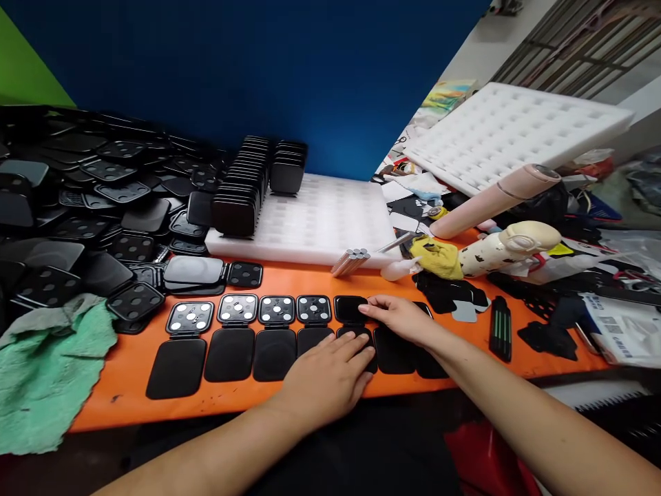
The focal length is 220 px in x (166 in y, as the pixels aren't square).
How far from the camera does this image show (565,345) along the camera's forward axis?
1.539 feet

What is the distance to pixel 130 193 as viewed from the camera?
1.019ft

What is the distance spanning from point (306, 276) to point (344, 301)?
0.295ft

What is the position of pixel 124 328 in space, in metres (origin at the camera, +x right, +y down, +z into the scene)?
(-0.293, 0.153, 0.284)

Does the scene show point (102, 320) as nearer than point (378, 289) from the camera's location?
Yes

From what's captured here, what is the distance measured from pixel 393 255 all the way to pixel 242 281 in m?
0.274

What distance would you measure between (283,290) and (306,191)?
280mm

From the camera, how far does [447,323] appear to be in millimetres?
425

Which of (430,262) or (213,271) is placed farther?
(430,262)

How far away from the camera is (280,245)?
14.42 inches

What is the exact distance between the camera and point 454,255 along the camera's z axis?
18.98 inches

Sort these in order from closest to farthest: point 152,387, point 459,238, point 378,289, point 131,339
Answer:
point 152,387 → point 131,339 → point 378,289 → point 459,238

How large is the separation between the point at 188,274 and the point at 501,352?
54.8 centimetres

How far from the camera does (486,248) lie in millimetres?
441

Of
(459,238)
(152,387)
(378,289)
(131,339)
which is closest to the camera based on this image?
(152,387)

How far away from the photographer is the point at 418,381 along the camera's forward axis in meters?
0.347

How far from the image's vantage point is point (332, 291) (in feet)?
1.303

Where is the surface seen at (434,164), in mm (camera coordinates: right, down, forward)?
(297, -319, 658)

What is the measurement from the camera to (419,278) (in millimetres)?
471

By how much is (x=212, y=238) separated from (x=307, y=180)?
0.278 meters

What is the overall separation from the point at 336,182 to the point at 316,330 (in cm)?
41.4

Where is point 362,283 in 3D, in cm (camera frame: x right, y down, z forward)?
(5.8, 9.0, 42.4)

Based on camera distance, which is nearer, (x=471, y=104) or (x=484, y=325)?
(x=484, y=325)
